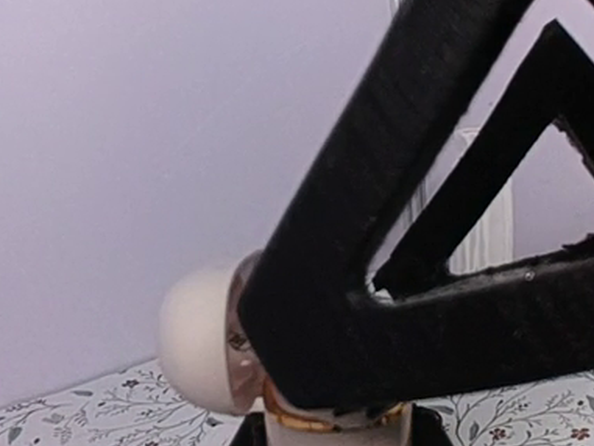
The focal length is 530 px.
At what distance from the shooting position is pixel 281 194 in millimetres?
732

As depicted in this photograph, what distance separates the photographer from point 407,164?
0.160 ft

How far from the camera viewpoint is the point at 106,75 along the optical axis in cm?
55.1

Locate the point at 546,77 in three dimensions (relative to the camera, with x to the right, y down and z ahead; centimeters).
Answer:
(5.8, -3.3, 11.2)

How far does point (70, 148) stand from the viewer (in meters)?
0.540

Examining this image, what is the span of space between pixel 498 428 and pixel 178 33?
1.796 ft

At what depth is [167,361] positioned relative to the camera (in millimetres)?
71

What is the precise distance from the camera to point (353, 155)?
0.169 ft

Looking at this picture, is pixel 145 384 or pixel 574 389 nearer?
pixel 574 389

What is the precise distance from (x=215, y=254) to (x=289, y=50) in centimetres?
29.2

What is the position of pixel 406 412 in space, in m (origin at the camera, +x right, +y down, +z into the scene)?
(0.015, 0.028, 0.073)

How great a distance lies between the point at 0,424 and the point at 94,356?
0.143 m

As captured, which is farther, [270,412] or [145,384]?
[145,384]

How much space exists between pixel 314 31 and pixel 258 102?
141 mm

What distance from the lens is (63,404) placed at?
21.13 inches

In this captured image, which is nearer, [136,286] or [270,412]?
[270,412]

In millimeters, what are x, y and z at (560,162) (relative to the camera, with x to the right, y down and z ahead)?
(369, -79, 680)

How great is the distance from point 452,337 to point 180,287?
0.138 ft

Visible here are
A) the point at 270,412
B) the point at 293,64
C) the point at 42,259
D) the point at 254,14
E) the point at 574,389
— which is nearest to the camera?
the point at 270,412

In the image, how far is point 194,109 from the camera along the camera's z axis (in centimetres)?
62.5

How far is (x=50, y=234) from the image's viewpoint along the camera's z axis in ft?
1.772

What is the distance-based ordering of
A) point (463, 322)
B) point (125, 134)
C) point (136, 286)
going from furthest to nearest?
1. point (136, 286)
2. point (125, 134)
3. point (463, 322)
